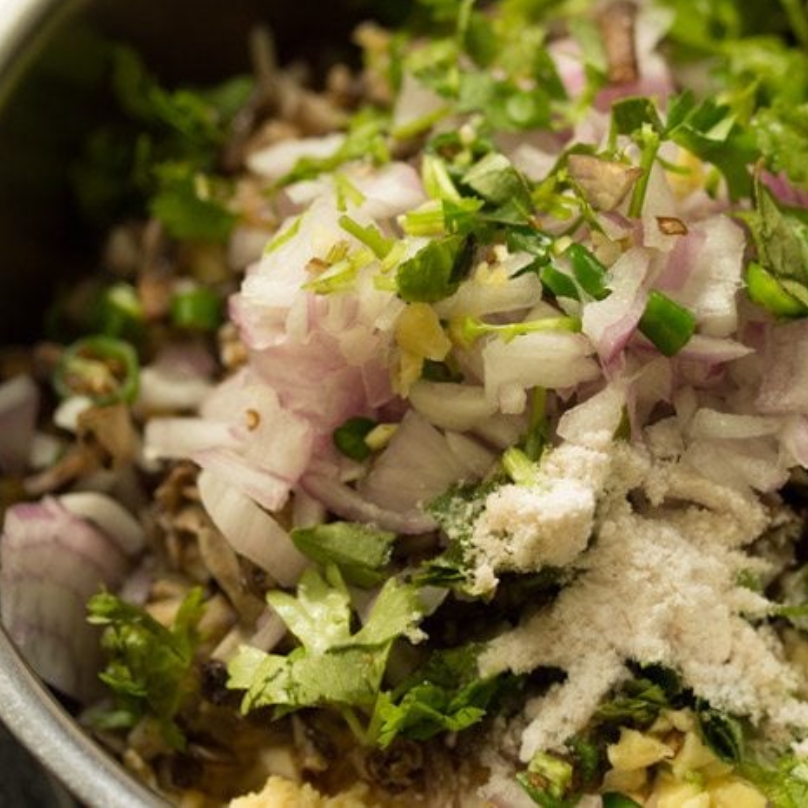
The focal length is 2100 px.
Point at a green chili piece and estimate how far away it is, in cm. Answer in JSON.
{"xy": [98, 370], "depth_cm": 26.9}
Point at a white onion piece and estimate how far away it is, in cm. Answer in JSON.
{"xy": [56, 589], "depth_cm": 25.0}
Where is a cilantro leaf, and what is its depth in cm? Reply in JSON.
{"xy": [325, 649], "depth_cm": 23.2}
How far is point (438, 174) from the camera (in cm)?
24.7
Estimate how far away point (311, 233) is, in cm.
24.3
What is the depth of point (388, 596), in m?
0.233
